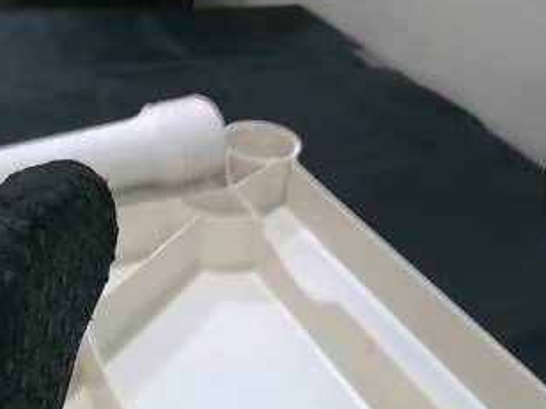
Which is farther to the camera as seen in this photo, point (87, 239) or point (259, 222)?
point (259, 222)

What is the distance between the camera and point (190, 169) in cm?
40.2

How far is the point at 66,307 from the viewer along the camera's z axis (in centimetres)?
8.5

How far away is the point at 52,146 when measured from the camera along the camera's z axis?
1.181ft

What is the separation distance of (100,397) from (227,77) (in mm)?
375

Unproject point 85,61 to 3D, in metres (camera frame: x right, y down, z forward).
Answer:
(-0.160, -0.122, 0.606)

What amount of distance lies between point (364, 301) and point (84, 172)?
296 mm

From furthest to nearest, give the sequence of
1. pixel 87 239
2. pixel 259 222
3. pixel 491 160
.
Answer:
pixel 491 160 > pixel 259 222 > pixel 87 239

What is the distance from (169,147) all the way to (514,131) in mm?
376

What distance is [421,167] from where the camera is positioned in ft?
1.714

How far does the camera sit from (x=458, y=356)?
0.348 m

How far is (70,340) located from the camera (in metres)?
0.086

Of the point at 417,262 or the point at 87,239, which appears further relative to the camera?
the point at 417,262

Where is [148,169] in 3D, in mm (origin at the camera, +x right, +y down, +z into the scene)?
(-67, -19, 384)

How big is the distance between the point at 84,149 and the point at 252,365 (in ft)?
0.443

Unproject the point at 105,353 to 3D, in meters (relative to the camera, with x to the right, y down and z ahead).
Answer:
(-0.071, 0.062, 0.313)

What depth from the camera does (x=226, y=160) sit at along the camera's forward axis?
1.366ft

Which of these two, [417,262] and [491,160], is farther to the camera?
[491,160]

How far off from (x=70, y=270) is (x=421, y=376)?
0.908ft

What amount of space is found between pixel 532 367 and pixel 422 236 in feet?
0.354

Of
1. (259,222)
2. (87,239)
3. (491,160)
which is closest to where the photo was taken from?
(87,239)

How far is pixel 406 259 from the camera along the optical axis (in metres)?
0.417

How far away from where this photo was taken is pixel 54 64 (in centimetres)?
59.3
